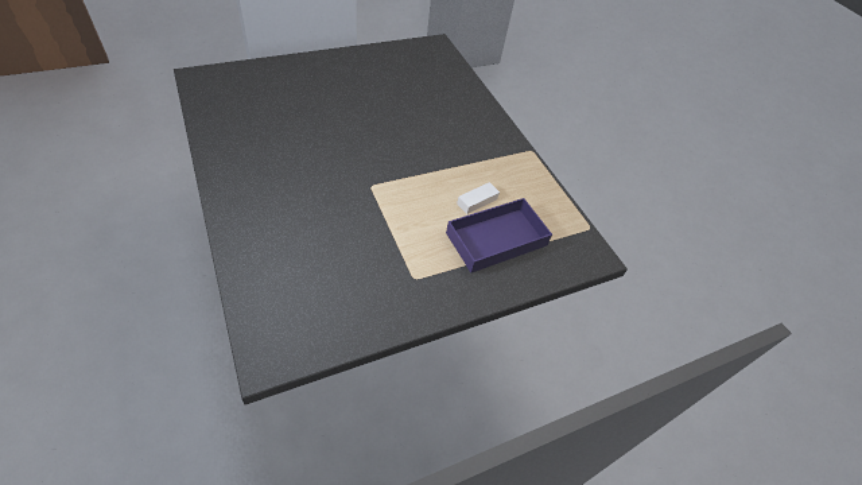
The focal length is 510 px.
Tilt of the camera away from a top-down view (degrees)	39
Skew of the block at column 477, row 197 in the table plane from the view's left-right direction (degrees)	36
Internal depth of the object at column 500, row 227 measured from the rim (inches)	1.3
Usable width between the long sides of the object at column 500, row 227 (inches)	4.0
